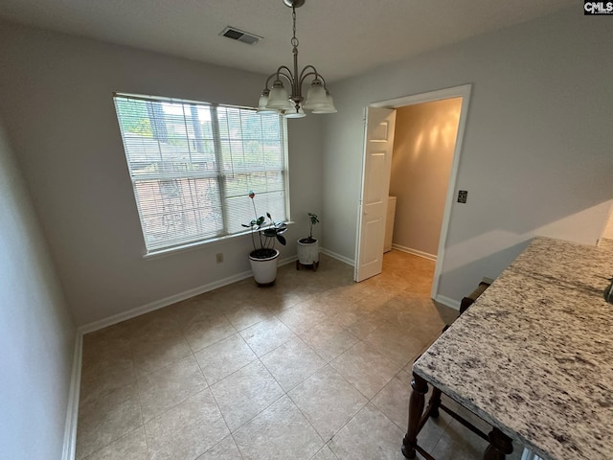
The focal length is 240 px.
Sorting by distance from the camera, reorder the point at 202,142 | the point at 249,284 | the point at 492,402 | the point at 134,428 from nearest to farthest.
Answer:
the point at 492,402 < the point at 134,428 < the point at 202,142 < the point at 249,284

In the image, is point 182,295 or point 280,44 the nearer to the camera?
point 280,44

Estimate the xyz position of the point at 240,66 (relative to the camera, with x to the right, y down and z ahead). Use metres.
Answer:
(-0.67, -1.67, 2.48)

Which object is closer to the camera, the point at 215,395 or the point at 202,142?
the point at 215,395

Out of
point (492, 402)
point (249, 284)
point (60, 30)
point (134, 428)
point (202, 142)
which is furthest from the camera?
point (249, 284)

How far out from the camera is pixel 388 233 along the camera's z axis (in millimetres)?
3965

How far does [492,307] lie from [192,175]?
8.71 ft

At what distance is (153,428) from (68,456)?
0.38 meters

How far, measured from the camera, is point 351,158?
3188mm

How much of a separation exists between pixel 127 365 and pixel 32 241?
3.54 ft

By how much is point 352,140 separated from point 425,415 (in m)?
2.80

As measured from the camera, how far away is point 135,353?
6.45 ft

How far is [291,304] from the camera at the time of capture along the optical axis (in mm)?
2596

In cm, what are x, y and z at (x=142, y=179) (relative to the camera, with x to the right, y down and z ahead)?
(-153, -47, 226)

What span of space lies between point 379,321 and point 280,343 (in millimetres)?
959

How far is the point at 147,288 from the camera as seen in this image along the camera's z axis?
245 cm

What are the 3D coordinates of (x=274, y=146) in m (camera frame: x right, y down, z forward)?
(-0.41, -1.07, 3.09)

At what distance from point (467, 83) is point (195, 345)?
10.4 feet

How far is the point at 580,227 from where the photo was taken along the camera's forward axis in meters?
1.74

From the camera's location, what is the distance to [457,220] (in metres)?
2.31

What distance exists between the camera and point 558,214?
5.93 ft

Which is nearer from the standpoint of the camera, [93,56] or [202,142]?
[93,56]

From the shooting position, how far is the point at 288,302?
2633 mm
